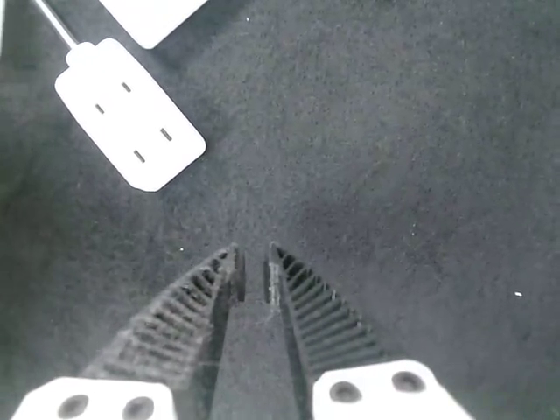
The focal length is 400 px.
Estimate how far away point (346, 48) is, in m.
0.156
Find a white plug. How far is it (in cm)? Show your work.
Position in the image: (114, 98)
Opposite edges: (73, 115), (137, 61)
Span in the image = √((137 − 73)² + (115 − 61)²) = 84 px
Actual span ≈ 3.0 cm
Distance = focal length × actual span / span in the image = 400 × 3.0 / 84 = 14.3 cm
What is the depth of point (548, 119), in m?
0.161
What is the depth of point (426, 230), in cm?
16.2
